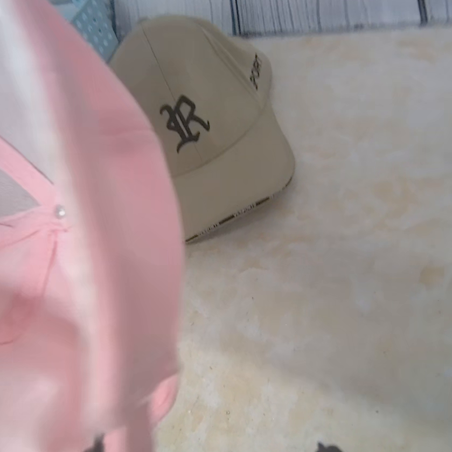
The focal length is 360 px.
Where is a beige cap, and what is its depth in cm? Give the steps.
Pixel: (196, 76)
Edges: (168, 16), (252, 207)
Size in the image = √((252 − 168)² + (207 − 16)²) = 209 px
Physical size ≈ 18.7 cm
Depth = focal length × physical size ÷ size in the image = 360 × 18.7 ÷ 209 = 32.2 cm
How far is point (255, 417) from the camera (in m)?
0.262
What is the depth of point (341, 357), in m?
0.261
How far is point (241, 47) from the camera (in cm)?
38.1
